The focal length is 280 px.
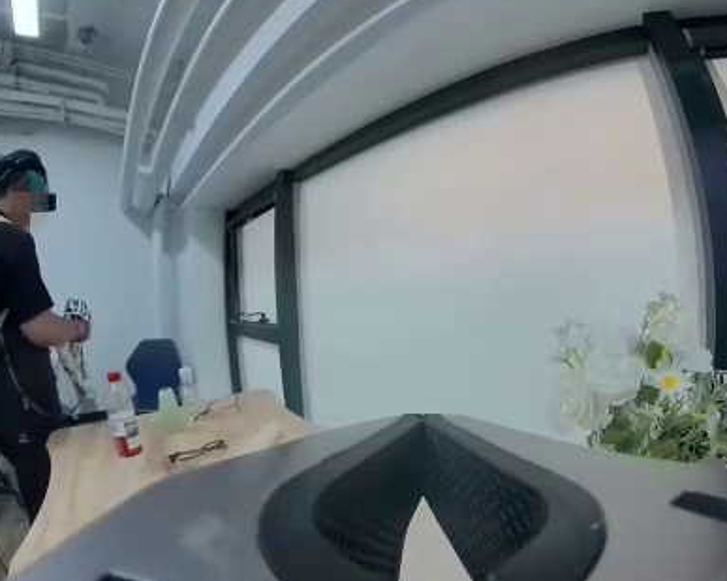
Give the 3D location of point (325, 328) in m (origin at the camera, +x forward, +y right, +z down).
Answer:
(1.346, -0.178, 0.177)

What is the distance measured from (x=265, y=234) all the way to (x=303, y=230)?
41.1 centimetres

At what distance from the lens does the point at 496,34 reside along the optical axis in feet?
1.742

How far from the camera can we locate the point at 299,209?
4.842ft

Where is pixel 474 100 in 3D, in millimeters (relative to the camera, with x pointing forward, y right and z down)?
(762, 340, -621)

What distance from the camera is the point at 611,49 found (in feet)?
1.384

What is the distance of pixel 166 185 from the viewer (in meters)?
2.211

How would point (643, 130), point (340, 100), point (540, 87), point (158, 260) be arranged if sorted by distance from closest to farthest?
point (643, 130) → point (540, 87) → point (340, 100) → point (158, 260)

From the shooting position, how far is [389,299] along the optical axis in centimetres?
106.1

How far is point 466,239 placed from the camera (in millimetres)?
830

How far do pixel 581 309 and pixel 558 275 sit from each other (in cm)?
10.8

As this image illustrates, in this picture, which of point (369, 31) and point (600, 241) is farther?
point (369, 31)

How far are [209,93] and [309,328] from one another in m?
1.168

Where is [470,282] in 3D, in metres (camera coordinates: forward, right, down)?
(0.828, 0.327, -0.022)

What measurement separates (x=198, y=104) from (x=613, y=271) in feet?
5.500

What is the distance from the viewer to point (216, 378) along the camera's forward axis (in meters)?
1.976

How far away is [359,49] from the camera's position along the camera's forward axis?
65.3cm

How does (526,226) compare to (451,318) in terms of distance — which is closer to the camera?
(526,226)

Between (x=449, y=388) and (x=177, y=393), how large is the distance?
1.957 metres

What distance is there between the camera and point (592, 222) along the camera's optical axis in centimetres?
56.6

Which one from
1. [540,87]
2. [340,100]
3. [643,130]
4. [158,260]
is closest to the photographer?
[643,130]

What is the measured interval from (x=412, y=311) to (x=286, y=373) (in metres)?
0.809
